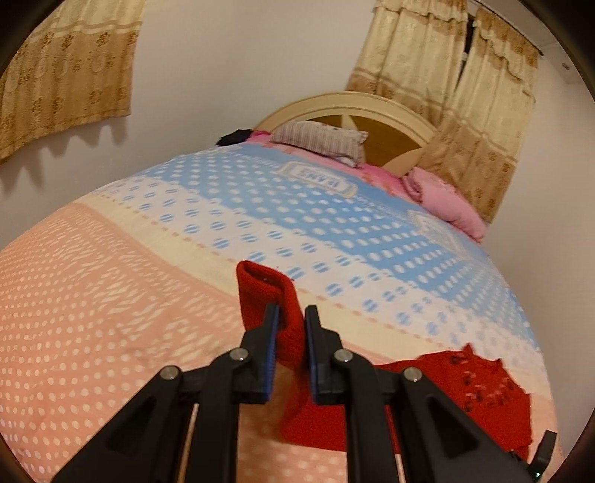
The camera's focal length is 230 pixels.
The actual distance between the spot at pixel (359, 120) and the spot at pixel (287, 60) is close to 0.77 meters.
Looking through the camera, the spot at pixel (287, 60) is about 1.30 meters away.
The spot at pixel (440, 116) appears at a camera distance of 1.14 meters.
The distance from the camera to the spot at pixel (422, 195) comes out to 1.08 meters.
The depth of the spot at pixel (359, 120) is 1.37 meters.
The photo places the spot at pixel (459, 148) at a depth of 1.18 meters.
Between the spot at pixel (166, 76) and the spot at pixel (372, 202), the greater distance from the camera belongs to the spot at pixel (166, 76).
